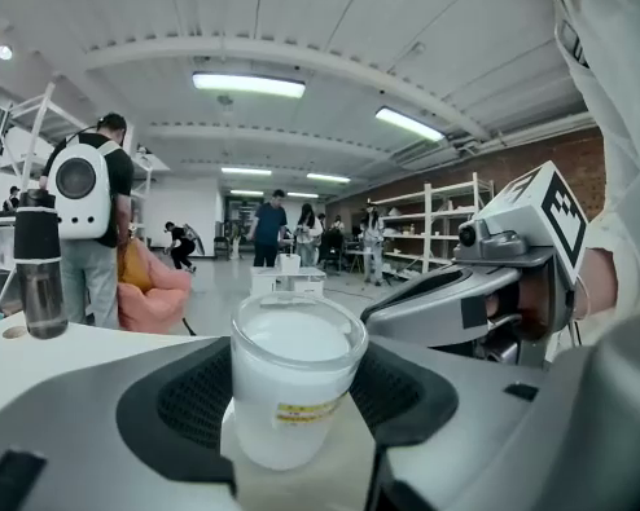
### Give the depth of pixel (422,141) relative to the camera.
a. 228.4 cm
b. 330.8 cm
b

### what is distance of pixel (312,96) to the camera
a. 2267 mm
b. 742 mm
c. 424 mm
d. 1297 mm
a

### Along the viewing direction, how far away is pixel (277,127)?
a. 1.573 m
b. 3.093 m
b

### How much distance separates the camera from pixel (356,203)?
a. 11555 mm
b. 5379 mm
b

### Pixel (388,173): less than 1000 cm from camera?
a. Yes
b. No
a

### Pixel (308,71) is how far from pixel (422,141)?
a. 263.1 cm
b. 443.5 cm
a

